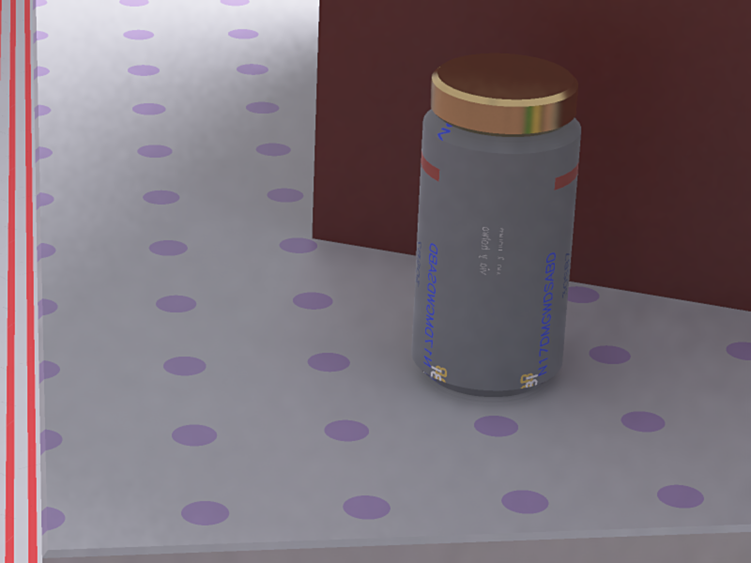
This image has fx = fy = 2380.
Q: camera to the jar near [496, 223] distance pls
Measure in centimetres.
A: 90.6cm
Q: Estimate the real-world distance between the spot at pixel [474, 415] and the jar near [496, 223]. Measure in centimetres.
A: 7.8cm
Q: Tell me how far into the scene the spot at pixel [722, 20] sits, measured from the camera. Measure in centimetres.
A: 97.9cm
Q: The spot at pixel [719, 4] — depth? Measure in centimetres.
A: 97.7cm
